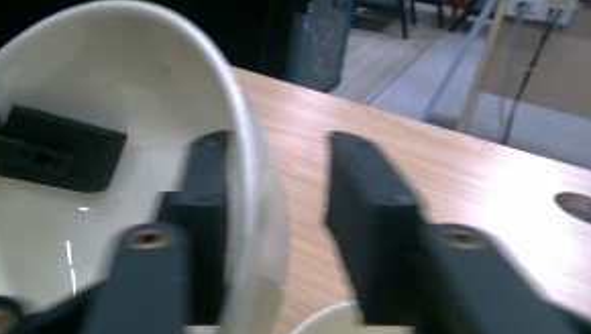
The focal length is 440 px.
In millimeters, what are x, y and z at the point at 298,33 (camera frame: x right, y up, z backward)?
(8, 480, -1580)

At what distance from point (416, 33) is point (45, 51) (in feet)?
11.674

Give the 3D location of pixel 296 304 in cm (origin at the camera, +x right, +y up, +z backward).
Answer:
(0.0, -8.8, -29.0)

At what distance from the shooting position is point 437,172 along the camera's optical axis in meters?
0.452

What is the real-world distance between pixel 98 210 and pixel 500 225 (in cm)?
33.8

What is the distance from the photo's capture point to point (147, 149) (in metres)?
0.160

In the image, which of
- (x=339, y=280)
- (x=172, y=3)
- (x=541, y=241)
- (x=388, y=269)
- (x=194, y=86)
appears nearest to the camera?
(x=388, y=269)

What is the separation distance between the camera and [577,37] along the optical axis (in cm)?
135.6

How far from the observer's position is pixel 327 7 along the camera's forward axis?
180.3cm

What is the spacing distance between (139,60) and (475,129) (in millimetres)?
1742

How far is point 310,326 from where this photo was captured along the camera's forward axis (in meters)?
0.184

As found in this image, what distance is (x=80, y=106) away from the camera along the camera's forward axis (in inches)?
6.06

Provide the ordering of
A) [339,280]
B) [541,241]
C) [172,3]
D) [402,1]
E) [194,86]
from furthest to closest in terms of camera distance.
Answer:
[402,1] → [172,3] → [541,241] → [339,280] → [194,86]

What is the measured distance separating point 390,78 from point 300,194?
89.31 inches

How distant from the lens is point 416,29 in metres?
3.497

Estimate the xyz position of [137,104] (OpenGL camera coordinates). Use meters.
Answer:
(-0.058, 0.023, -0.156)

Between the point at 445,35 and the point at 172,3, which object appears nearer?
the point at 172,3

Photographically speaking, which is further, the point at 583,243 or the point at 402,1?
the point at 402,1

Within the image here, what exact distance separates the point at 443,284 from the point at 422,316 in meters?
0.011

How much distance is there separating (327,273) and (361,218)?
0.804ft

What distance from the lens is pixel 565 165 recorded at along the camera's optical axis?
49.7cm

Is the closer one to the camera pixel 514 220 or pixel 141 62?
pixel 141 62

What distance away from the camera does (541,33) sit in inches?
54.85
